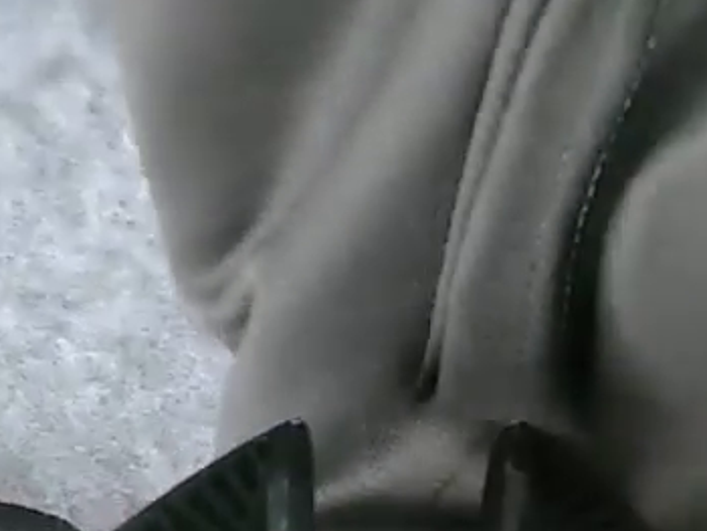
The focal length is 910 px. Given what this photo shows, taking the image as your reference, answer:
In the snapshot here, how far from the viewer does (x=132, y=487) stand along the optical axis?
0.195 metres

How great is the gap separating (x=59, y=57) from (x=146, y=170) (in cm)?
2.1

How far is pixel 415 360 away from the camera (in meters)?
0.138

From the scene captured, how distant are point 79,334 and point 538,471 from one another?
0.094 m

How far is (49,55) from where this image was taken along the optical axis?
139 millimetres

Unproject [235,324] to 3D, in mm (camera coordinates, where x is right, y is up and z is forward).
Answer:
(-19, -10, 151)

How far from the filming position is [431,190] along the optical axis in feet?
0.407

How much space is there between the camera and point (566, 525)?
105 millimetres

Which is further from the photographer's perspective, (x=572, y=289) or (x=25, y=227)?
(x=25, y=227)

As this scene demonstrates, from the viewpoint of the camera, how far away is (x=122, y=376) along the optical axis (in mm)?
176

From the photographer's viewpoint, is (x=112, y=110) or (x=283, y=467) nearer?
(x=283, y=467)

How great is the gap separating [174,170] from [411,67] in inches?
1.55

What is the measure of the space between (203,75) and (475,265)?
4.5cm

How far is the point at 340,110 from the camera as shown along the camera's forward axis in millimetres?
125

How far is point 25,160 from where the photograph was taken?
0.151m

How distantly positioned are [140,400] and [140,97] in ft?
0.231

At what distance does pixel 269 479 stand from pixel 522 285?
0.043m

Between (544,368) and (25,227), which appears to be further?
(25,227)

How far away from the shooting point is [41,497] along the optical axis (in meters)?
0.203

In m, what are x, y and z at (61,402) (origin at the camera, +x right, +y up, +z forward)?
(-0.059, -0.028, 0.183)

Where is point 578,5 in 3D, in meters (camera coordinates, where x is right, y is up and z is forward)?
(0.026, 0.030, 0.107)
